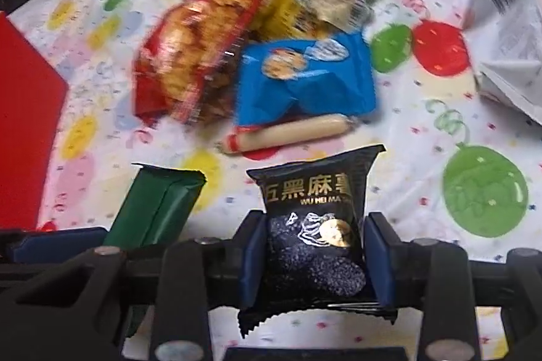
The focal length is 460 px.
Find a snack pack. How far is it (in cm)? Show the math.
Location: (307, 77)
Edge pixels: (238, 86), (371, 72)
Size in the image = √((371 - 238)² + (86 - 72)²) = 134 px
True size ≈ 8.3 cm
Distance = focal length · true size / size in the image = 460 · 8.3 / 134 = 28.5 cm
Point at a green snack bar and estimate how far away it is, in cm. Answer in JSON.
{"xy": [160, 199], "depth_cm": 21.5}
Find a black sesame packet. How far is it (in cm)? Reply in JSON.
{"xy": [314, 202], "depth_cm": 14.3}
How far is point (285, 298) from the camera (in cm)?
12.5
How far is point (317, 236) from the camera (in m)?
0.134
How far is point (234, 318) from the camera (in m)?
0.221
